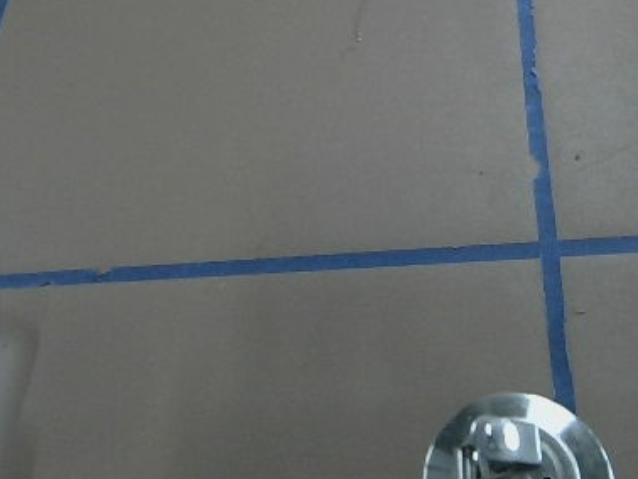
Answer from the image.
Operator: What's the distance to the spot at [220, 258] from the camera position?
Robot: 0.46 m
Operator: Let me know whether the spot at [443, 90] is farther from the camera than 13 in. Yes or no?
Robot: Yes
